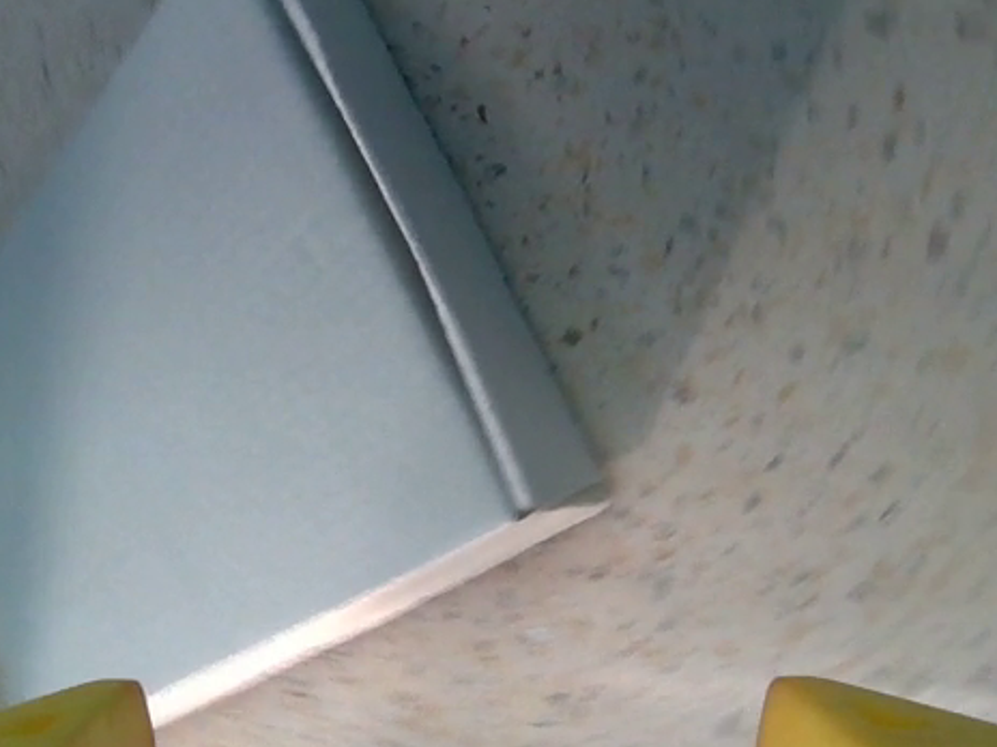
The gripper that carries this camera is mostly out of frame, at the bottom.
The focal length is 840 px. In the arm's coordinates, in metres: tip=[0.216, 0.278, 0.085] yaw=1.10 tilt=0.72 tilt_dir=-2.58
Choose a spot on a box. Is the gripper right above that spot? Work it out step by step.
Box: at (239, 402)
Where the gripper would land: (700, 563)
Gap right in the image: about -0.086 m
Gap up in the image: about 0.027 m
Image right, in the arm's axes = (cos(yaw), sin(yaw)) = (cos(1.10), sin(1.10)) = (0.454, 0.891)
Image up, in the arm's axes = (-sin(yaw), cos(yaw)) = (-0.891, 0.454)
Move = gap right * image right + gap up * image up = -0.086 * (0.454, 0.891) + 0.027 * (-0.891, 0.454) = (-0.063, -0.064) m
New position = tip + move = (0.216, 0.278) + (-0.063, -0.064) = (0.153, 0.214) m
Length of the move = sqrt((-0.063)^2 + (-0.064)^2) = 0.090 m
Lined up (within 0.02 m)? 0.090 >= 0.02, so no
